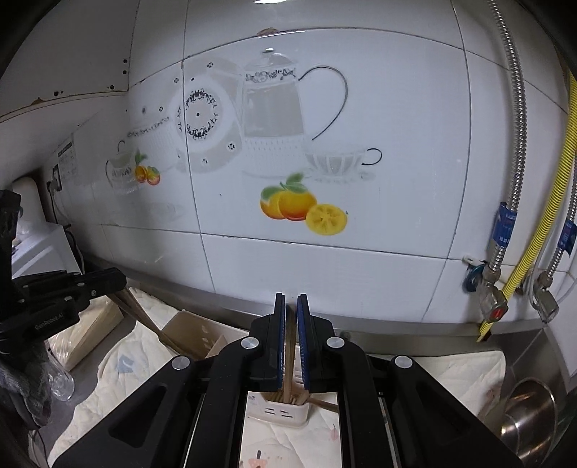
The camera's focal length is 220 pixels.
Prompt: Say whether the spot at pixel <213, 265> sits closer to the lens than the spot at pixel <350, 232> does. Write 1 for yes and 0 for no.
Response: 0

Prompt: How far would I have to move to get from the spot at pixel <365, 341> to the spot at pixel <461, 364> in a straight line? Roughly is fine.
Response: 19 centimeters.

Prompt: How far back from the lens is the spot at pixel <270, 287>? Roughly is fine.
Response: 32 centimeters.

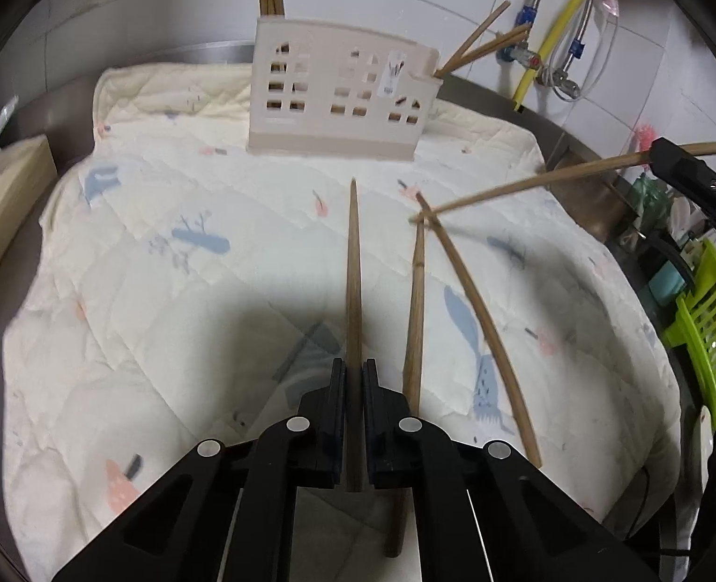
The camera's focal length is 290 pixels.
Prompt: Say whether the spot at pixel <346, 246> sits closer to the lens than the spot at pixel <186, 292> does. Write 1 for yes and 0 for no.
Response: 0

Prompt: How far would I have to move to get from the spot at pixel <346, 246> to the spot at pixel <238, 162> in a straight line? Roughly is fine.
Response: 14 centimeters.

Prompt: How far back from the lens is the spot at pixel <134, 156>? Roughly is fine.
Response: 21 centimeters.

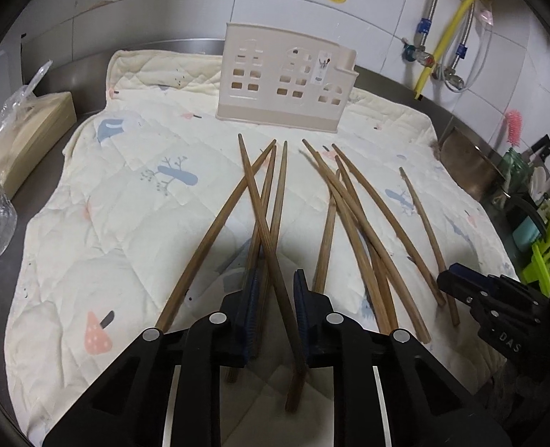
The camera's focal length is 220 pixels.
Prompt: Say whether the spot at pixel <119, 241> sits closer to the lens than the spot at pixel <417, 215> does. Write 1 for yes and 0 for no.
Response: 1

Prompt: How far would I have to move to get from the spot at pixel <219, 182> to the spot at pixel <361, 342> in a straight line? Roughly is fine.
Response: 18 centimeters.

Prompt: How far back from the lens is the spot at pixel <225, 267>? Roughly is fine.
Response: 14 centimeters.

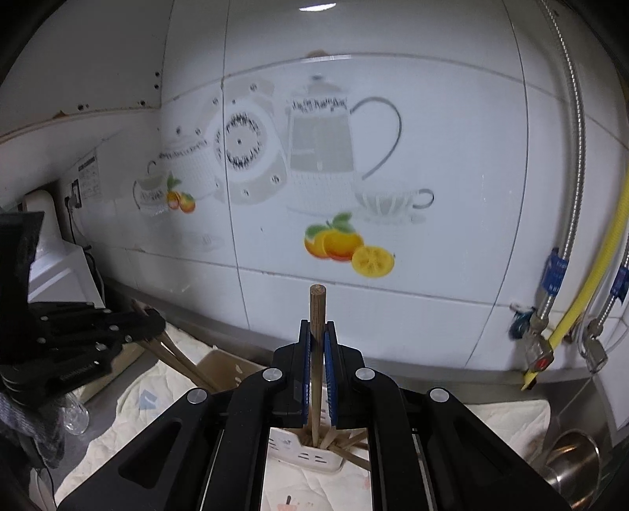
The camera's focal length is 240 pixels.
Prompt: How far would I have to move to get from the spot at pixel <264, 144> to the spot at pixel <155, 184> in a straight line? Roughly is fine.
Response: 21 centimeters.

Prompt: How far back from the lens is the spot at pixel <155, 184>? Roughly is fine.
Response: 31 centimeters.

